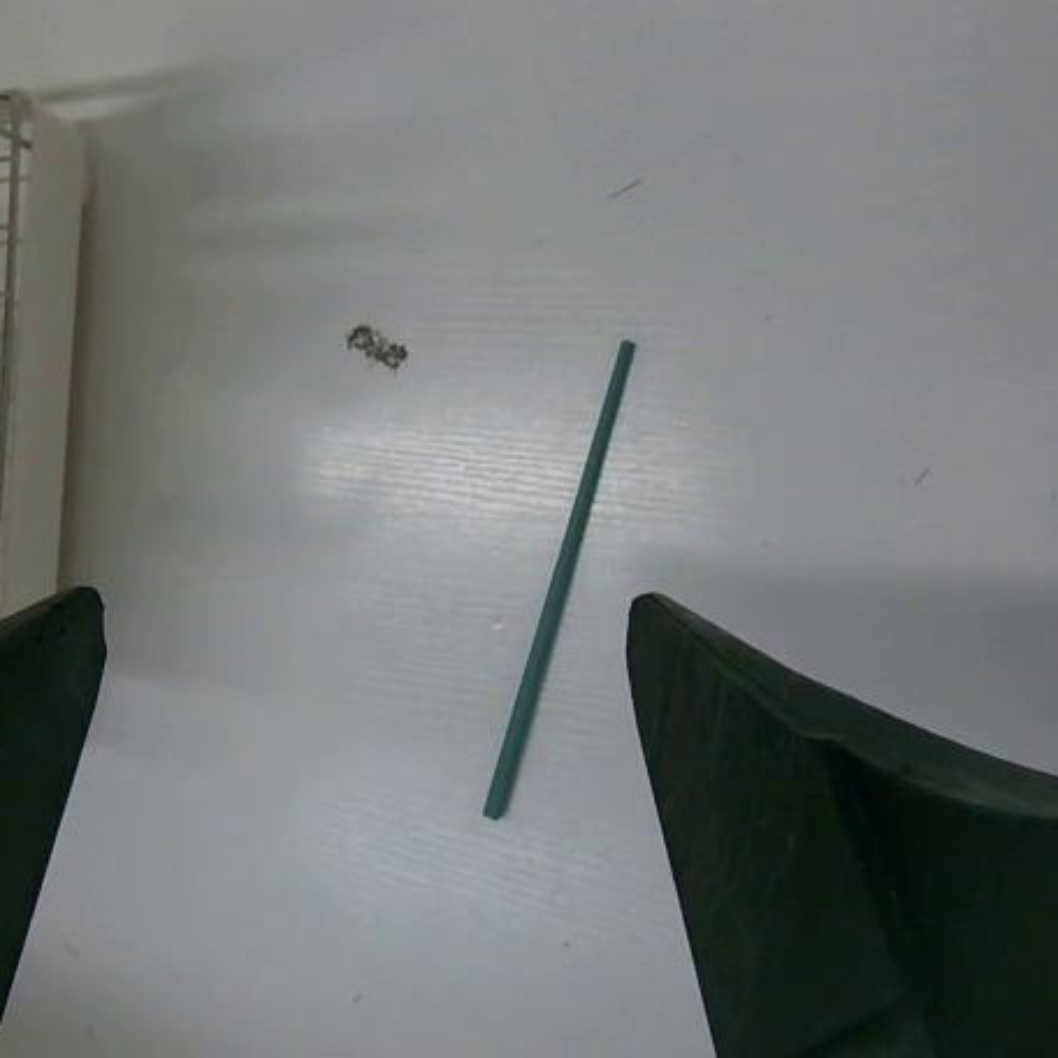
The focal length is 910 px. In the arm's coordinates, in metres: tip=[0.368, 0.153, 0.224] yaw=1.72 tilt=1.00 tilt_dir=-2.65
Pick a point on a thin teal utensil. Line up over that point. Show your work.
Thin teal utensil: at (523, 715)
Where the gripper would land: (644, 570)
Error right in the picture ≈ -0.047 m
Error up in the picture ≈ -0.057 m
Picture right, in the arm's axes = (cos(yaw), sin(yaw)) = (cos(1.72), sin(1.72)) = (-0.149, 0.989)
Picture up, in the arm's axes = (-sin(yaw), cos(yaw)) = (-0.989, -0.149)
Move = error right × picture right + error up × picture up = -0.047 × (-0.149, 0.989) + (-0.057) × (-0.989, -0.149) = (0.063, -0.038) m
Target = tip + move = (0.368, 0.153) + (0.063, -0.038) = (0.431, 0.115) m
Distance to move = √(0.063² + (-0.038)²) = 0.074 m
Lined up to begin with (within 0.02 m)? 0.074 ≥ 0.02, so no
